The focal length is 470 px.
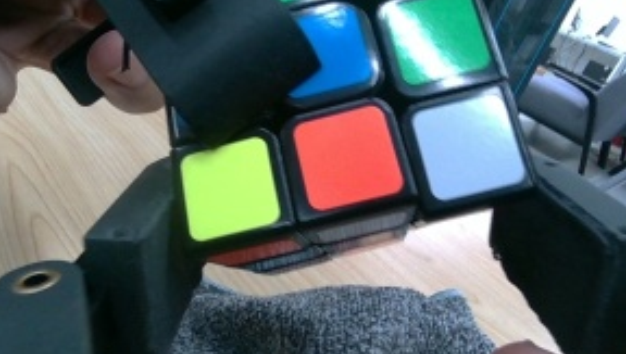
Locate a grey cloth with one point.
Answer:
[309, 350]

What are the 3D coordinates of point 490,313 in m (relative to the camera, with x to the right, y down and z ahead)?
(0.114, 0.088, 0.309)

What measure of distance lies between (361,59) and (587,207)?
0.046m

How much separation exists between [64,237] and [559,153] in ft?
10.882

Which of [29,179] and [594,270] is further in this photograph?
[29,179]

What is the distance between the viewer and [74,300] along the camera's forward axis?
60mm

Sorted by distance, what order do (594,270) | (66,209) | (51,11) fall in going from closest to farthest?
(594,270) → (51,11) → (66,209)

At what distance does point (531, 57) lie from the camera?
5.692 ft

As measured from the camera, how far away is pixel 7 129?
0.304 metres

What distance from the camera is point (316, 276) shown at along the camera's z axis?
0.282 metres

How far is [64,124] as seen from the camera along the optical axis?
13.06 inches

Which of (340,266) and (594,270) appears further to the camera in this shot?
(340,266)

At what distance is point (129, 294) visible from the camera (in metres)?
0.068

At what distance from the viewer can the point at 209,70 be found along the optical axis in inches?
2.94

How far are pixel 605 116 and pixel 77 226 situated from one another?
10.287 ft

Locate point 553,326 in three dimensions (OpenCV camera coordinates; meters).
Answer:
(0.041, 0.026, 0.082)

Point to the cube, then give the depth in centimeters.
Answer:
(342, 155), 8.4 centimeters

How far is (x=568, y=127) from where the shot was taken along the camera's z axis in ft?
9.208
